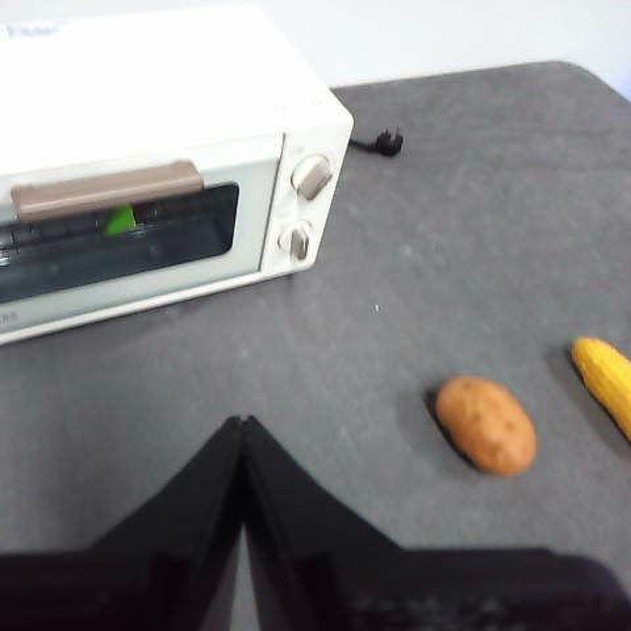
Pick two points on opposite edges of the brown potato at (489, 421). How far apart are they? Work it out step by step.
Physical size ≈ 6.4 cm
Edges: (461, 450), (514, 397)
Size in pixels = √((514 − 461)² + (450 − 397)²) = 75 px
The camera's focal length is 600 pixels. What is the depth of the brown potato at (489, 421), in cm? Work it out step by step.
Depth = focal length × physical size ÷ size in pixels = 600 × 6.4 ÷ 75 = 51.2 cm
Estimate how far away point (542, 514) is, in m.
0.511
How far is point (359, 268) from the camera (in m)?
0.679
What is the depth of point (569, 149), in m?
0.877
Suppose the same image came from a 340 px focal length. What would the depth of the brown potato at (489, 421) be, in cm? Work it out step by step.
Depth = focal length × physical size ÷ size in pixels = 340 × 6.4 ÷ 75 = 29.0 cm
